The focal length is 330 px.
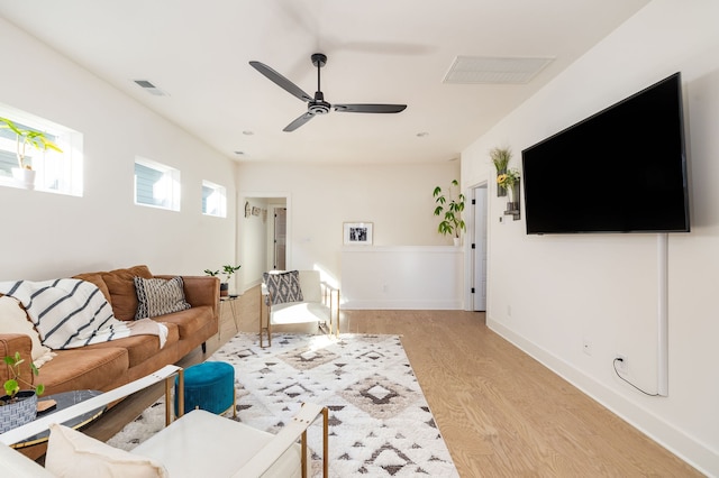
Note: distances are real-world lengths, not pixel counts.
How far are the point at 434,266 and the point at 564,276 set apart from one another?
8.68ft

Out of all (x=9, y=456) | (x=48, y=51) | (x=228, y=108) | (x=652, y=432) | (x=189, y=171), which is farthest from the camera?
(x=189, y=171)

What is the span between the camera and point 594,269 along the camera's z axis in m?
2.54

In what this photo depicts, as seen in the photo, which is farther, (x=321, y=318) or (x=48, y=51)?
(x=321, y=318)

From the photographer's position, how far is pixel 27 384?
1589 mm

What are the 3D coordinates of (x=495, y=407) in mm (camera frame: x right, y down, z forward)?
(975, 1208, 2367)

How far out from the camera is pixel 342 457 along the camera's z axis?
5.97ft

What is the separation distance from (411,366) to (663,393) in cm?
176

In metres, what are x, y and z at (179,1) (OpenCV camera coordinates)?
(-1.12, -1.48, 2.06)

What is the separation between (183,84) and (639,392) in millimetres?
4388

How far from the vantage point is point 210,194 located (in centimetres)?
577

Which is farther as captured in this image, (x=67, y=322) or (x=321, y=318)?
(x=321, y=318)

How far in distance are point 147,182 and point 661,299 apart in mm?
4981

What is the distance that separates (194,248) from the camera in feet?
16.1

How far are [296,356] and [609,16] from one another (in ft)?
12.0

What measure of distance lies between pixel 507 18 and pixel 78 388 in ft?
11.2

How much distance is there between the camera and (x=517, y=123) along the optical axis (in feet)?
12.1

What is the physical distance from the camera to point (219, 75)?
298 cm

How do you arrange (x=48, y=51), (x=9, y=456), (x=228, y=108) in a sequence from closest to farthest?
(x=9, y=456)
(x=48, y=51)
(x=228, y=108)

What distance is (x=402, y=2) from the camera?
2070 mm

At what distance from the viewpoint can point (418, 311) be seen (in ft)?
17.6

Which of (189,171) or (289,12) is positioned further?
(189,171)

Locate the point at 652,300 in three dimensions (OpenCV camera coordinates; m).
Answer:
(1.82, 0.38, 2.06)
